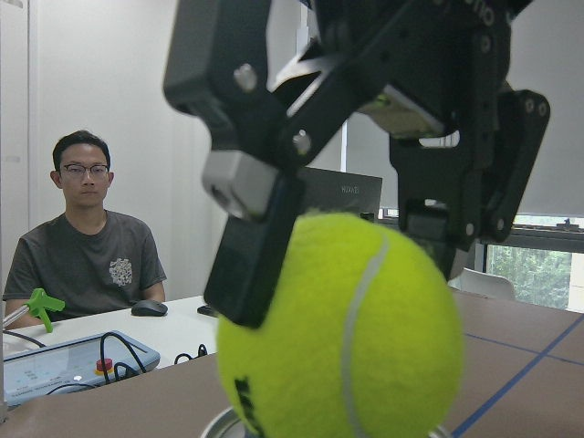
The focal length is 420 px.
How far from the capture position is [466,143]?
0.473 feet

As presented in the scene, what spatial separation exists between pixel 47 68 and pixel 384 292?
2603 millimetres

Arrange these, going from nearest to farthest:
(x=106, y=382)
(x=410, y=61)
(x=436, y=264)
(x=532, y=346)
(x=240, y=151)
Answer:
(x=240, y=151), (x=410, y=61), (x=436, y=264), (x=106, y=382), (x=532, y=346)

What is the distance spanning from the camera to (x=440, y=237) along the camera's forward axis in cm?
16.1

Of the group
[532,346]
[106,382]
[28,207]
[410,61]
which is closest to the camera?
[410,61]

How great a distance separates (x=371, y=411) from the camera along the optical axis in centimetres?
10.5

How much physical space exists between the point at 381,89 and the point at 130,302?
5.134 ft

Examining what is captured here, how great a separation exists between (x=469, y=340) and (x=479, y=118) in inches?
31.84

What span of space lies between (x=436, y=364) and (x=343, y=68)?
0.080m

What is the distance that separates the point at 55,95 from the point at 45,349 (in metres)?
1.786

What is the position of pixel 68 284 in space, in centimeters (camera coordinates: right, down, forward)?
(-74.8, 21.3, 141.9)

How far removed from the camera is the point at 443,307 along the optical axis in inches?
4.65

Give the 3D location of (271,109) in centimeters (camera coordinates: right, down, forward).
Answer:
(-0.5, -2.6, 10.0)

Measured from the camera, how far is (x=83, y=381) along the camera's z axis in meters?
0.767

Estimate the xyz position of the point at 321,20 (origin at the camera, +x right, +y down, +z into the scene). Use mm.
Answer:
(8, -54, 114)

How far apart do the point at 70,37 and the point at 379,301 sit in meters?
2.680

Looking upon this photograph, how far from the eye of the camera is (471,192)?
152 millimetres

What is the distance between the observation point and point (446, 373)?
113 mm

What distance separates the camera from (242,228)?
0.354 ft

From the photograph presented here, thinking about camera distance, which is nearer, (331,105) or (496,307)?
(331,105)

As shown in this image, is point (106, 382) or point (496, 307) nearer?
point (106, 382)

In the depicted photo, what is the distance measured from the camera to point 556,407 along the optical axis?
58.4 centimetres

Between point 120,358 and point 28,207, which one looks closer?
point 120,358
